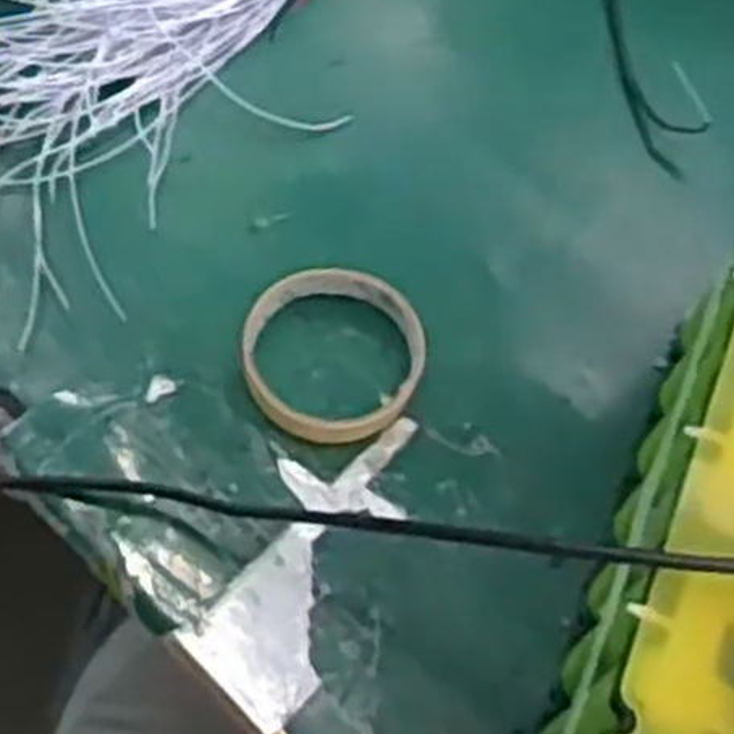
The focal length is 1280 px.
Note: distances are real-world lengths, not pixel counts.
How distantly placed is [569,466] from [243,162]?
21.9cm

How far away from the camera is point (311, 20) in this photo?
70.4cm

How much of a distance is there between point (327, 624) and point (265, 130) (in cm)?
25.4

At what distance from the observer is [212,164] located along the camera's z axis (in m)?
0.652

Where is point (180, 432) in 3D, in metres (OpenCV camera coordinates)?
(-0.086, 0.029, 0.587)

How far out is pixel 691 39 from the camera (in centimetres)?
71.3

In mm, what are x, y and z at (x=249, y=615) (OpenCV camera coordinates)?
(-51, 103, 560)

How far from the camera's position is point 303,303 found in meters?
0.624

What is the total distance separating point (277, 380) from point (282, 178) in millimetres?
111

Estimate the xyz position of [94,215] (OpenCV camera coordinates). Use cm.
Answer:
(-13.7, -7.5, 62.9)

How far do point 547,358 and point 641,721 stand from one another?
0.229 meters

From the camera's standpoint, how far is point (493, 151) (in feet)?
2.204

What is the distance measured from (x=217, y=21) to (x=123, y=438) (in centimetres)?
23.7

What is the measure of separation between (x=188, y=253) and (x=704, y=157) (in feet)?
0.907

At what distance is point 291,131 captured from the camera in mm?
662

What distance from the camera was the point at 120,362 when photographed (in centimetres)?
59.9

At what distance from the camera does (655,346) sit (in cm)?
63.6

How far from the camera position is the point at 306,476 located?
1.932 ft
